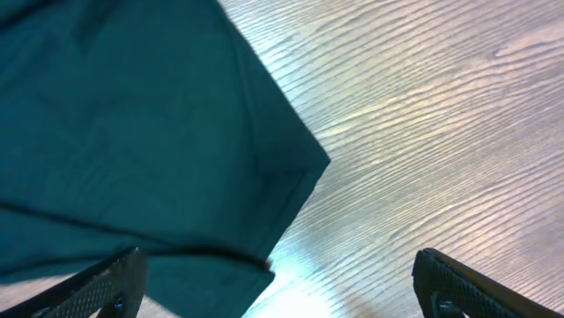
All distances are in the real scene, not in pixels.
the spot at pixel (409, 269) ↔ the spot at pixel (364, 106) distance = 22.7 cm.
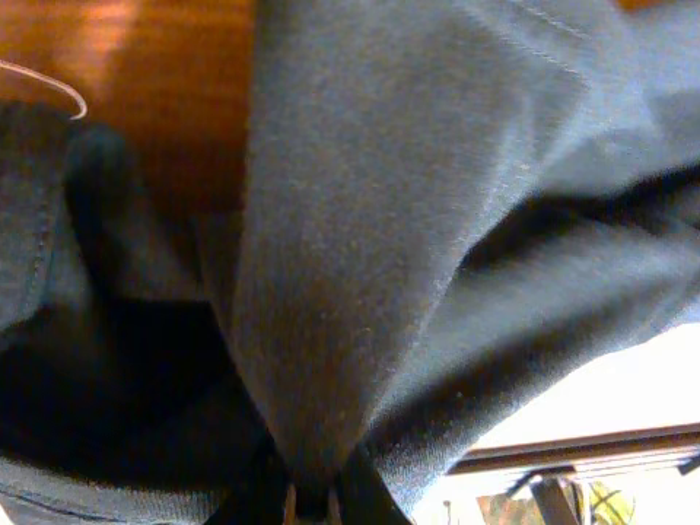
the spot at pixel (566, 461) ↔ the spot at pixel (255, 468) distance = 43.5 cm.
